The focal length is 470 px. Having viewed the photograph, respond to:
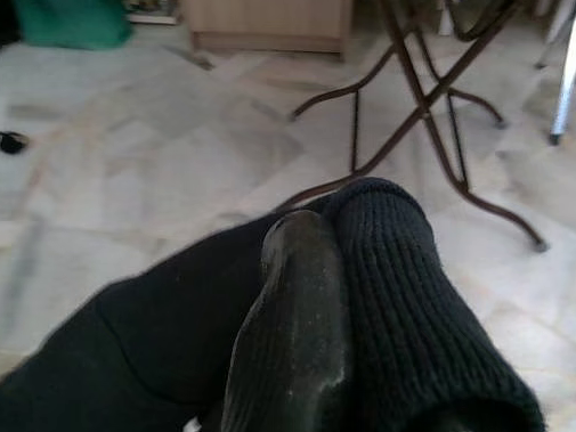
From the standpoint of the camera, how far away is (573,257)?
97.2 cm

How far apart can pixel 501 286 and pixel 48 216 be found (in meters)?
1.017

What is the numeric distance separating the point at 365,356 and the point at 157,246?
1.006 m

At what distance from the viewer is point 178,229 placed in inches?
41.57

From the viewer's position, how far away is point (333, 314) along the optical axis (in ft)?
0.211

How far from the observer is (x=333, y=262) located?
0.072 m

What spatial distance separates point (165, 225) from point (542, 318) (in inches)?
31.97

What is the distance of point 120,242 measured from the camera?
40.78 inches

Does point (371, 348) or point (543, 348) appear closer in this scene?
point (371, 348)

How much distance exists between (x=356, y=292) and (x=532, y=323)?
956 millimetres

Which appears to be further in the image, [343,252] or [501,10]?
[501,10]

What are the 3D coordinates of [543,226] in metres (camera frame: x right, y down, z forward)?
(0.583, 0.023, 1.030)

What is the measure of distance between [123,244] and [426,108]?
692 mm

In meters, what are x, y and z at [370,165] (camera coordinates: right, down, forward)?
(0.165, -0.101, 0.922)

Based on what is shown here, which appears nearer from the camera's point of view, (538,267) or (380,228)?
(380,228)

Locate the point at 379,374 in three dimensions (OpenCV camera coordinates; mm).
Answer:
(12, 21, 61)

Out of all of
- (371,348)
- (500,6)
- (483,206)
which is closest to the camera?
(371,348)

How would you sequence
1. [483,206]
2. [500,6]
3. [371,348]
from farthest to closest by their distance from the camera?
[483,206]
[500,6]
[371,348]

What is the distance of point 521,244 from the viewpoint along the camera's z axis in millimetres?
1000

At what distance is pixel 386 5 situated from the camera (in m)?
0.703

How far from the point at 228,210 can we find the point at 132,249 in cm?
22.7

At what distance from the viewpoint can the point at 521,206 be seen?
3.525 ft

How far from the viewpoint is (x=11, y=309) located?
0.937 meters
